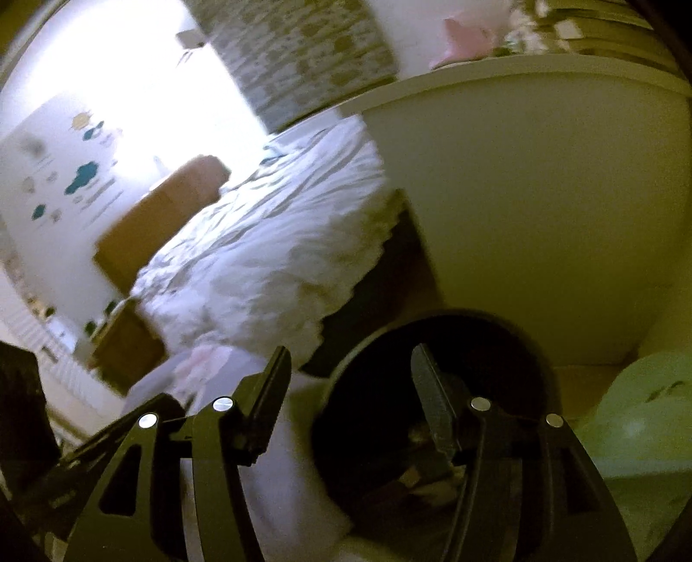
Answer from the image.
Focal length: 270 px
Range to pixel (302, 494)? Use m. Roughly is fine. 0.18 m
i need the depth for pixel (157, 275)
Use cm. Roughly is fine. 152 cm
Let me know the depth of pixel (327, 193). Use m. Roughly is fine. 0.89 m
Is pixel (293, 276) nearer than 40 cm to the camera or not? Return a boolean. False
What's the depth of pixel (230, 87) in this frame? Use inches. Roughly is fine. 63 in
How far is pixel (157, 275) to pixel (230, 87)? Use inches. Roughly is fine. 64 in
